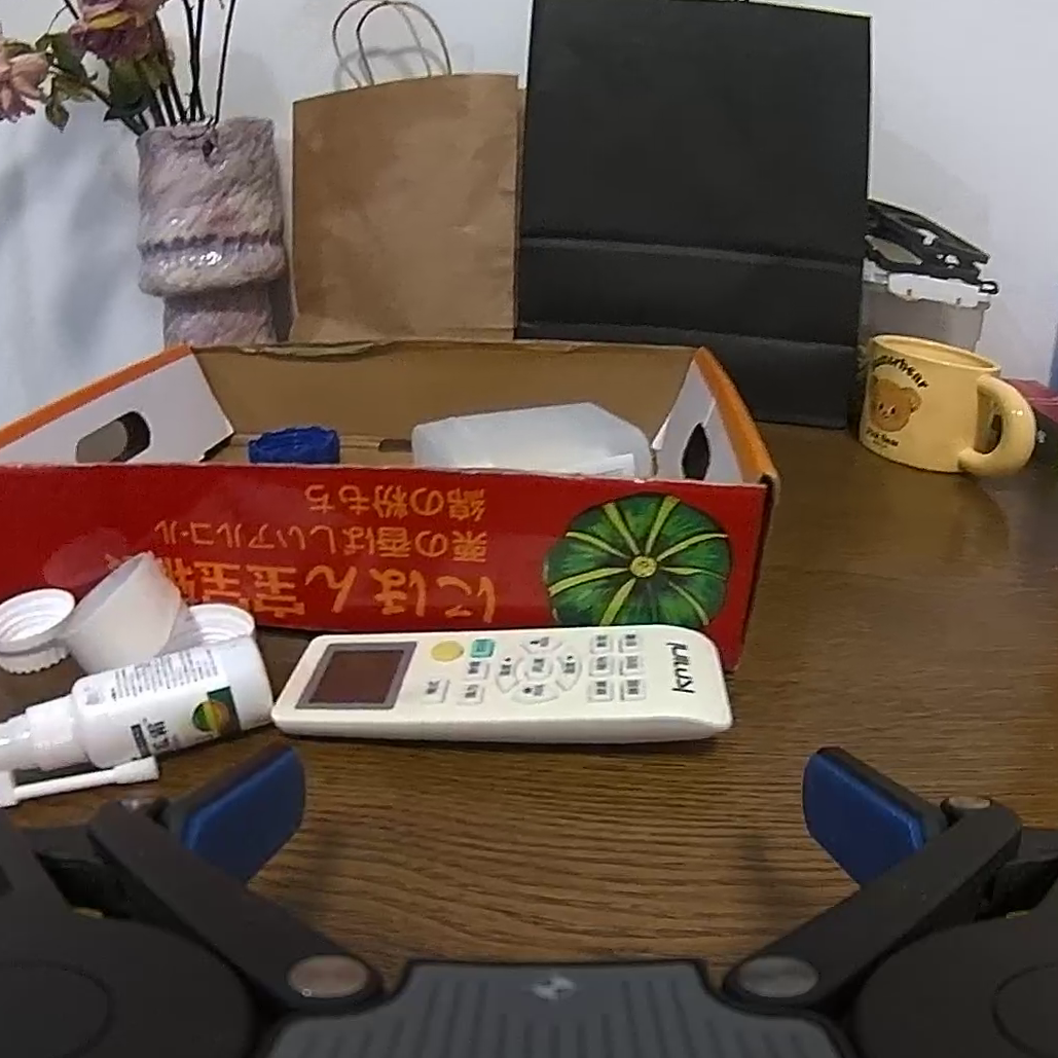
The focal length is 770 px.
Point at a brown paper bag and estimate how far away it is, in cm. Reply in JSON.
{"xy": [402, 170], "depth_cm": 54.3}
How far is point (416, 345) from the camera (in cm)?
43.2
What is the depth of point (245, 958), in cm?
5.7
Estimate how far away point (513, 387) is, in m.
0.439
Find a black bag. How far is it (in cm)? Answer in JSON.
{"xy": [694, 156], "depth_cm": 47.6}
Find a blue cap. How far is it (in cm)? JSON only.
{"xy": [288, 444], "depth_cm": 40.6}
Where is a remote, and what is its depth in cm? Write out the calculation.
Pixel: (534, 685)
Endpoints: (280, 693), (724, 681)
Span in pixels = √((724 − 280)² + (693 − 681)²) = 444 px
True span ≈ 13.3 cm
Distance = focal length × true span ÷ span in pixels = 770 × 13.3 ÷ 444 = 23.1 cm
